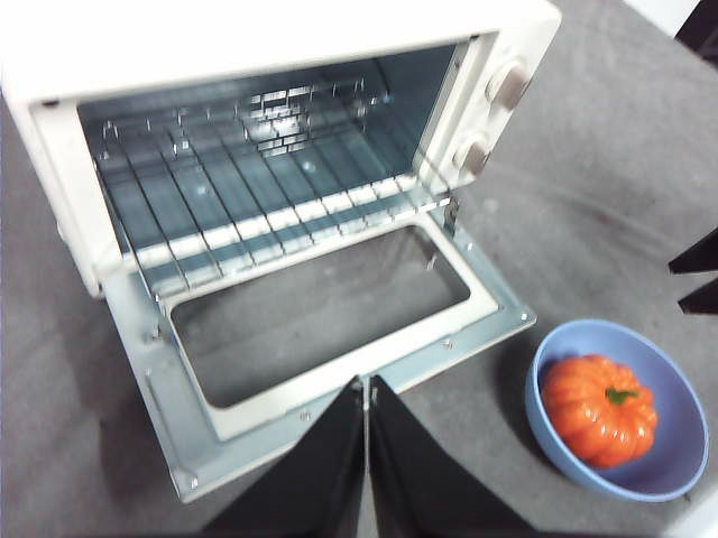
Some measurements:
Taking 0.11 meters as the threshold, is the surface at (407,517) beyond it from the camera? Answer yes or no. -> no
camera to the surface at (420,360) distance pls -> approx. 0.374 meters
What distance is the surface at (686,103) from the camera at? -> approx. 0.761 meters
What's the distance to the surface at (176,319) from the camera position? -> approx. 0.395 meters
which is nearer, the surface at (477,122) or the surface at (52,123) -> the surface at (52,123)
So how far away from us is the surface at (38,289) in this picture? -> approx. 0.386 meters
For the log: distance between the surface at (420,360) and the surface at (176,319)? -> approx. 0.189 meters
